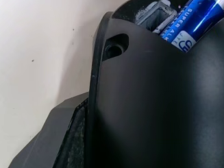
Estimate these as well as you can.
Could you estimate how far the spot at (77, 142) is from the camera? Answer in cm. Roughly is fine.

roughly 7 cm

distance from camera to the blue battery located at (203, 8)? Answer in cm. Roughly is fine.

roughly 8 cm

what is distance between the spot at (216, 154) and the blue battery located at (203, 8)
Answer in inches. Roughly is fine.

roughly 2 in

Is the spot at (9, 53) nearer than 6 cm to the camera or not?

no

